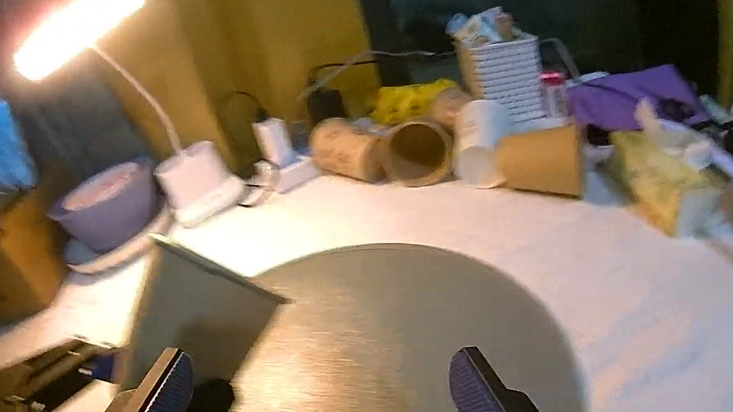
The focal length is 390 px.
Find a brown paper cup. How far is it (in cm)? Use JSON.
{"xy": [344, 149], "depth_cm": 43.5}
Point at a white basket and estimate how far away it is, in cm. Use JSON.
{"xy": [503, 72], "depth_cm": 43.3}
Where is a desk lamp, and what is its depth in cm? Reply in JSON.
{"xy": [197, 180], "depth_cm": 51.0}
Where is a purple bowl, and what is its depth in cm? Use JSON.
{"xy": [112, 206], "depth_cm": 43.0}
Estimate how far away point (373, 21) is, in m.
0.50
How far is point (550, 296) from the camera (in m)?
0.24
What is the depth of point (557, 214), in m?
0.30
